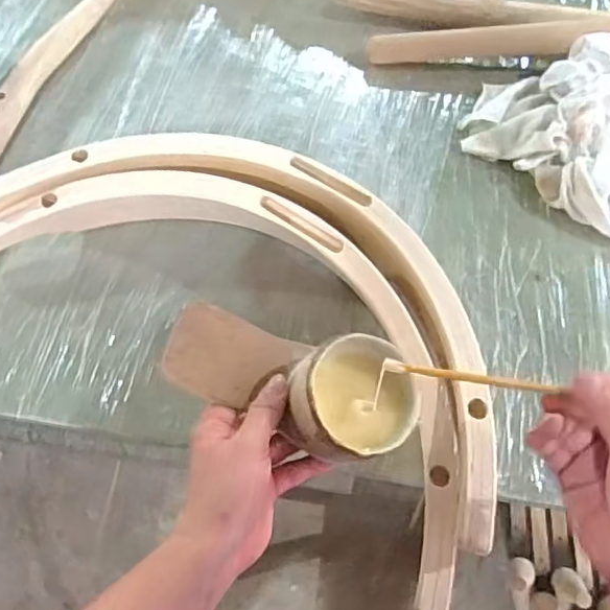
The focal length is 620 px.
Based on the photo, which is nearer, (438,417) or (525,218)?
(438,417)

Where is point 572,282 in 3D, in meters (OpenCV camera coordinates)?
(0.271, -0.023, 0.635)

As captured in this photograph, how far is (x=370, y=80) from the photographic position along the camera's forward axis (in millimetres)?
748

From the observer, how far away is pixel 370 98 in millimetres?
736

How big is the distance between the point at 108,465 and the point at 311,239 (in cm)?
92.7

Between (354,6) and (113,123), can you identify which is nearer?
(113,123)

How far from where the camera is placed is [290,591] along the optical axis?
4.087 feet

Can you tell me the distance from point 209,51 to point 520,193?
409 millimetres

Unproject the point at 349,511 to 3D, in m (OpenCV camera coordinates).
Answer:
(0.089, 0.415, 1.275)

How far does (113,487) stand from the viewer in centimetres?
128.9

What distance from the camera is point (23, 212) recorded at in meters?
0.579

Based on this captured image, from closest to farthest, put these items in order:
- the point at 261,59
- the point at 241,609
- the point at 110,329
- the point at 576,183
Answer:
the point at 110,329 → the point at 576,183 → the point at 261,59 → the point at 241,609

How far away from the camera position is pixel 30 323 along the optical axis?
594 mm

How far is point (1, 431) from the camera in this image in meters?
1.316

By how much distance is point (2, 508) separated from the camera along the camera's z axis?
129.5 cm

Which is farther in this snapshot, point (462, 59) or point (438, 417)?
point (462, 59)

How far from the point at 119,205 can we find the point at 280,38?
33.3 centimetres

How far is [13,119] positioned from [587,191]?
2.040ft

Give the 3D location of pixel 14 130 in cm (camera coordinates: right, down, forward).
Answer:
(-32.1, -19.3, 67.7)

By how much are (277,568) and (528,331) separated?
2.836 ft

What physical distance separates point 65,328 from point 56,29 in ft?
1.269

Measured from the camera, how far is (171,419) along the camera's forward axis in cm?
54.9

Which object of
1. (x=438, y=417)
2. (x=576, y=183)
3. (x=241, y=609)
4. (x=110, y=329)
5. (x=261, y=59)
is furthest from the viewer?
(x=241, y=609)
